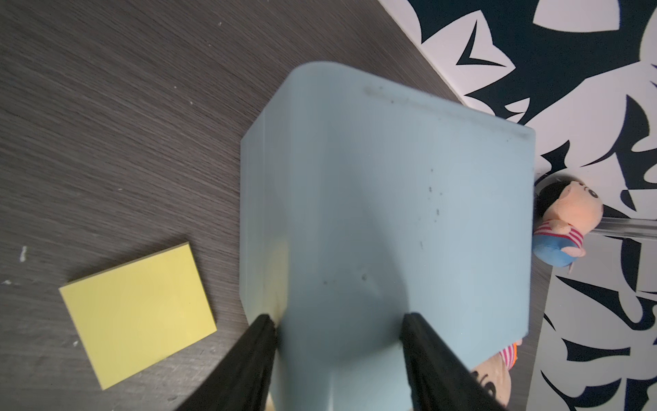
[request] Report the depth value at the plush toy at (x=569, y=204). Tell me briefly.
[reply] Close to 47 centimetres.
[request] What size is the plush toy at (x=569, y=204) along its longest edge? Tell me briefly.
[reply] 17 centimetres end to end.
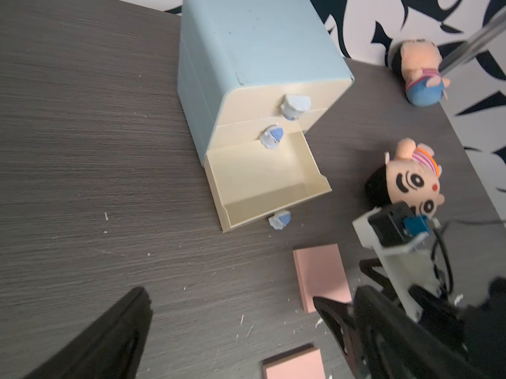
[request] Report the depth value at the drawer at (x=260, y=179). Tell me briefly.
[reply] Close to 34 centimetres.
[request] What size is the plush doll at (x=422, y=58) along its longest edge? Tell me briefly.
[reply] 16 centimetres end to end.
